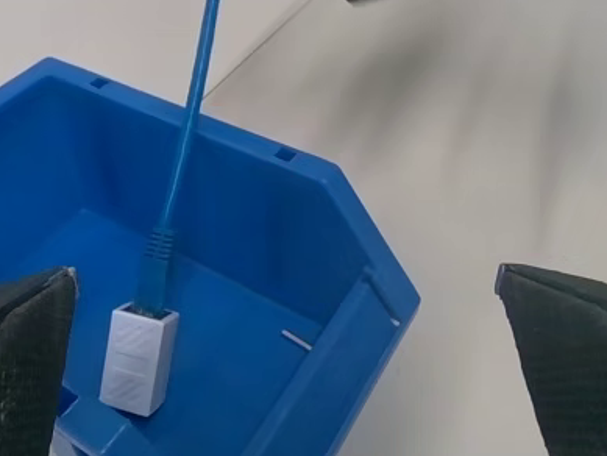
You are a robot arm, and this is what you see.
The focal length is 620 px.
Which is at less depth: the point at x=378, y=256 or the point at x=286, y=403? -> The point at x=286, y=403.
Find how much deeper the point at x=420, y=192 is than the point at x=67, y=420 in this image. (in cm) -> 16.6 cm.
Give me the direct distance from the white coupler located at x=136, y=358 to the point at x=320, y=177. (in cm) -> 8.8 cm.
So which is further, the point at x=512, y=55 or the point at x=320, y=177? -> The point at x=512, y=55.
